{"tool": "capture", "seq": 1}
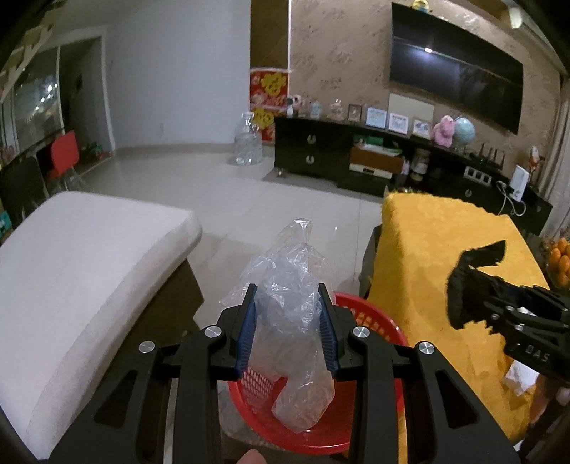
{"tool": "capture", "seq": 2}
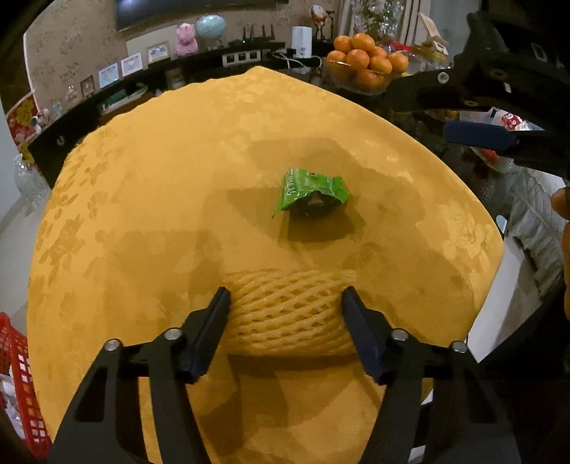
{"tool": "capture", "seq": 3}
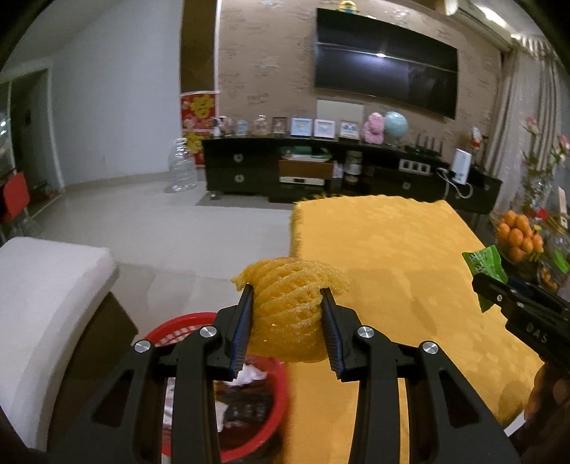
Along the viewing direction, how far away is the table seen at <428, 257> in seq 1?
14.1 inches
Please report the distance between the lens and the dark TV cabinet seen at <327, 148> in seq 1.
51.8 inches
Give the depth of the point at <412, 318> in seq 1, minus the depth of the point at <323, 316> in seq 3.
6.5 inches
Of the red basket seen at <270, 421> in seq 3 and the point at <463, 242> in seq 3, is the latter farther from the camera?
Yes
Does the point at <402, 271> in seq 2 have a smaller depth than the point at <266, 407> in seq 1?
Yes
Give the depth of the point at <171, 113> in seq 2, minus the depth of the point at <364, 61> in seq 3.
-33.0 inches
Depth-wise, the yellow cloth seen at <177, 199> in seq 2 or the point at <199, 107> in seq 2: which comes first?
The yellow cloth seen at <177, 199> in seq 2
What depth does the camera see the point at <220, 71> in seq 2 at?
37.7 inches
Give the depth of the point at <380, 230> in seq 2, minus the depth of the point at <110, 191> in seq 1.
-53.3 inches
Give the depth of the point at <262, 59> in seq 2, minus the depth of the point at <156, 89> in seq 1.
-30.2 inches
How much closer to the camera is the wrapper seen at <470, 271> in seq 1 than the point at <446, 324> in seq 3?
4.9 inches
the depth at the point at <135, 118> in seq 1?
81.8 inches
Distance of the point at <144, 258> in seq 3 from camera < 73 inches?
Yes
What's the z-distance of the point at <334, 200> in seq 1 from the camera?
51.0 inches
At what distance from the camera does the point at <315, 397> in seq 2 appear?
3.6 inches
